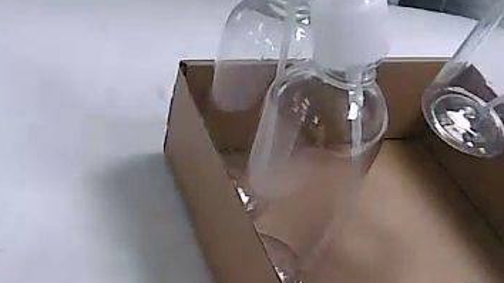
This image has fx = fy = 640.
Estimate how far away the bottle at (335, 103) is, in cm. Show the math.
Physical size ≈ 4.1 cm
Edges: (271, 86), (388, 118)
Size in the image = √((388 − 271)² + (118 − 86)²) = 121 px
Depth = focal length × physical size / size in the image = 640 × 4.1 / 121 = 21.7 cm
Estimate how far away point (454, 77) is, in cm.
23.6
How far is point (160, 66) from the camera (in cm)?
37.8
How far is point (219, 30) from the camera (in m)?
0.420
